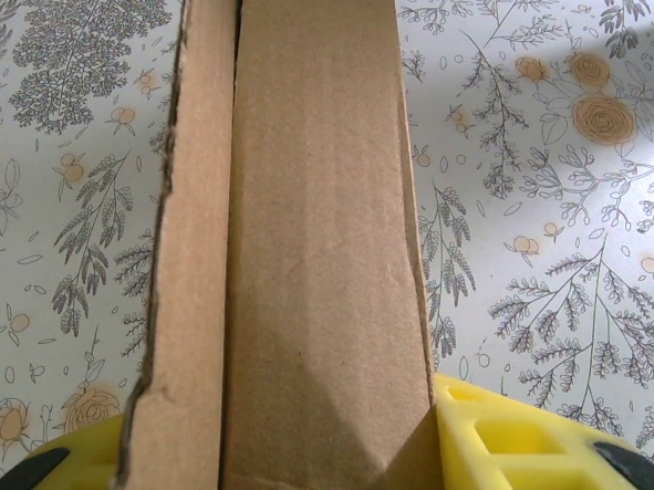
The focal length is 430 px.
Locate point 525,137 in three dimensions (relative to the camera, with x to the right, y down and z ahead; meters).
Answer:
(0.123, -0.066, 0.266)

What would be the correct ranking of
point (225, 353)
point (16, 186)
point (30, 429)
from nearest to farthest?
point (225, 353) → point (30, 429) → point (16, 186)

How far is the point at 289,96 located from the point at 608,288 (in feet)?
0.724

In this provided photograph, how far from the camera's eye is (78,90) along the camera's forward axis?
0.901ft

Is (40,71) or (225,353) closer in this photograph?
(225,353)

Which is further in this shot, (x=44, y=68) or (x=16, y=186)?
(x=44, y=68)

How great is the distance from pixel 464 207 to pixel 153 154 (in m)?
0.187

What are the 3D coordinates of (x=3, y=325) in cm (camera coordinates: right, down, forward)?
(-16.7, 4.2, 21.9)

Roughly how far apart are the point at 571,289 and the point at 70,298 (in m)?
0.267

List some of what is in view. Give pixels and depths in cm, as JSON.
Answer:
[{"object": "cardboard", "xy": [318, 251], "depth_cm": 7.7}]

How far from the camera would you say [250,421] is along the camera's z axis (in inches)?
2.58

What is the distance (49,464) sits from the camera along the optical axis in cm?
6.0

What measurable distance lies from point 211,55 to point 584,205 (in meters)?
0.243

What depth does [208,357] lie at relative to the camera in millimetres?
62

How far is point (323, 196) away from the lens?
0.081 meters

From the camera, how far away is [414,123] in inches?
10.59

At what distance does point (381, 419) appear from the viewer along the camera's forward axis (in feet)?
0.225

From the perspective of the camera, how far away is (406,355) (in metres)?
0.074
